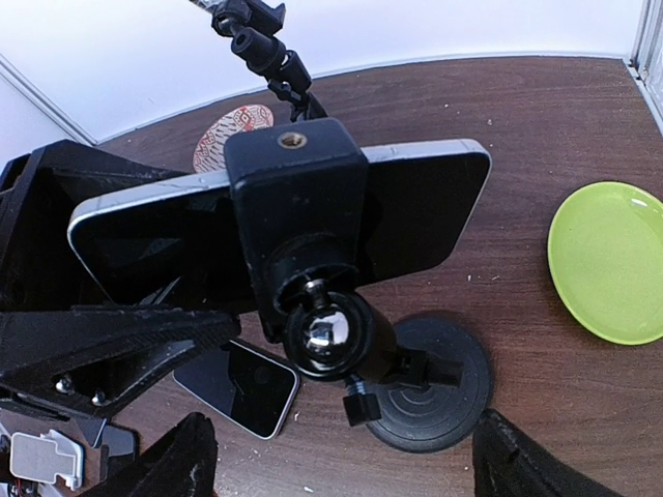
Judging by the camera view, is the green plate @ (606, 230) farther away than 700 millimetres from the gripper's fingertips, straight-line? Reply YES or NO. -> NO
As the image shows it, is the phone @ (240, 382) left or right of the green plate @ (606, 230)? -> left
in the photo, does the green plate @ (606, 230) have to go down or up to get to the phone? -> down
